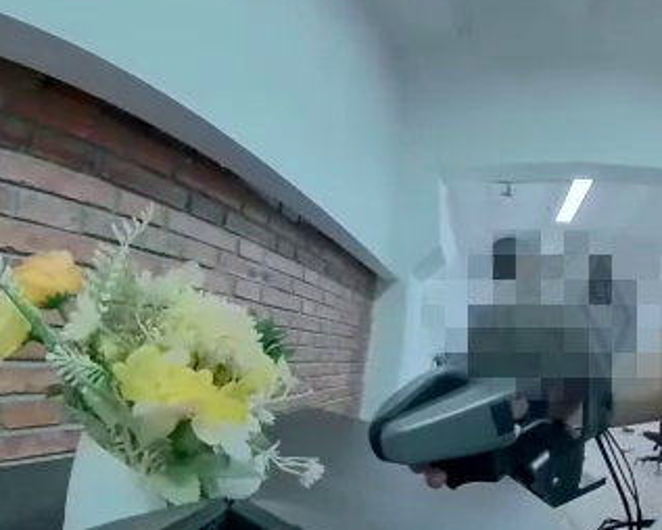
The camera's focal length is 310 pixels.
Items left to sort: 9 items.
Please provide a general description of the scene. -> The photo shows an indoor space with a brick wall beneath a pale upper wall, and a floral arrangement in the left foreground. On the right, a grey and black device is visible in front of a pixelated area. A bright ceiling light and some black cables can also be seen on that side.
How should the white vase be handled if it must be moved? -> Hold it upright and grip it gently.
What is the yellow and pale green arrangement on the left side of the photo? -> It is a bouquet of flowers with greenery.
Estimate how far point [418, 487] lies from the flowers seen at [138, 372] in the physical scene. -> approx. 26.2 in
Any idea how far point [63, 428] is from point [134, 245]? -> approx. 15.4 in
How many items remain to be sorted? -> There are 9 items left to sort.
